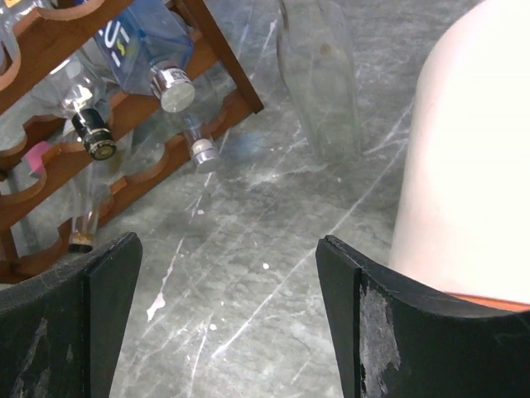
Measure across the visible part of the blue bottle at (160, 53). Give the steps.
Actual size ≈ 7.5 cm
Opposite edges: (120, 85), (186, 33)
Size in pixels = sqrt((186 - 120)^2 + (85 - 33)^2) = 84 px
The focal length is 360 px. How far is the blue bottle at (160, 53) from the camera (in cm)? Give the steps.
Depth = focal length * actual size / size in pixels = 360 * 7.5 / 84 = 32.1 cm
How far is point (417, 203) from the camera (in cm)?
20.1
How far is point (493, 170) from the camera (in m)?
0.162
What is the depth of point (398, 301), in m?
0.074
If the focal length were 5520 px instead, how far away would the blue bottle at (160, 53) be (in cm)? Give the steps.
Depth = focal length * actual size / size in pixels = 5520 * 7.5 / 84 = 492.9 cm
